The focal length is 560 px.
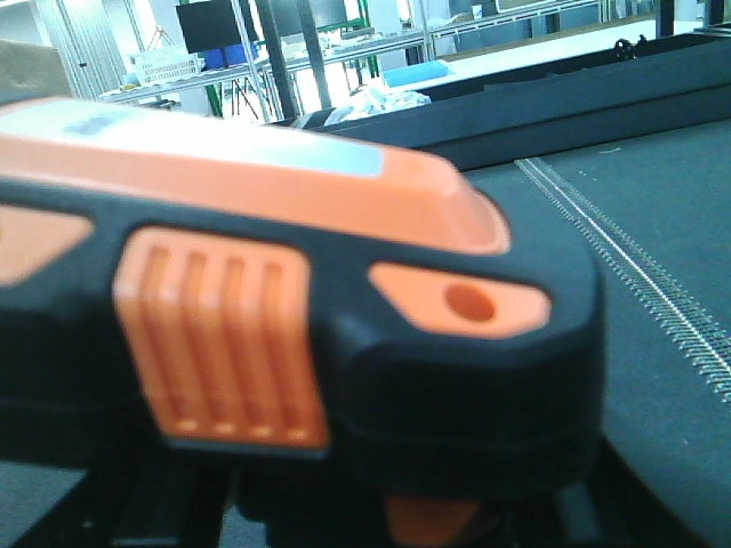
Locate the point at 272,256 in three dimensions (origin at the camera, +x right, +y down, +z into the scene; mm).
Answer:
(-11, 0, 68)

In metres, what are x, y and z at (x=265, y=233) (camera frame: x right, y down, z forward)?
(-0.012, -0.003, 0.070)

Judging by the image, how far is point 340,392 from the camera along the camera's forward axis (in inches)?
2.55

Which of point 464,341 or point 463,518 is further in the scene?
point 463,518

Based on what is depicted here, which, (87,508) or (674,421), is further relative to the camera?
(674,421)

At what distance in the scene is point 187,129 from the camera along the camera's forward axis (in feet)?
0.29

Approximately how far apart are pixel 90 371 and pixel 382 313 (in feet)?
0.11

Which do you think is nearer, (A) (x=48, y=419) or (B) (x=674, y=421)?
(A) (x=48, y=419)

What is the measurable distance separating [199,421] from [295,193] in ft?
0.10

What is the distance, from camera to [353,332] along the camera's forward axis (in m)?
0.06

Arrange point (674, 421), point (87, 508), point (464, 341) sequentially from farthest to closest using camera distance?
point (674, 421)
point (87, 508)
point (464, 341)

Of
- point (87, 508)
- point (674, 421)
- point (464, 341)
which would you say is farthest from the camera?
point (674, 421)

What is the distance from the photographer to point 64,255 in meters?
0.07

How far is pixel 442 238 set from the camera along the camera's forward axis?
74 millimetres

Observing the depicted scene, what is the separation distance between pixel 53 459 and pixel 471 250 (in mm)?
60

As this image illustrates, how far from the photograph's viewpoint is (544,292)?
68mm

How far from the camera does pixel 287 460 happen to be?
7.4 centimetres

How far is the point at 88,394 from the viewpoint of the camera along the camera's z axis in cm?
6.7

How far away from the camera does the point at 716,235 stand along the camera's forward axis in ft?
1.35

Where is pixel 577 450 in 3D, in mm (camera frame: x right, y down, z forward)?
(26, 24, 69)

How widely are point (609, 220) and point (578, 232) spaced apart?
0.03 m

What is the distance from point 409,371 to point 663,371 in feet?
0.91
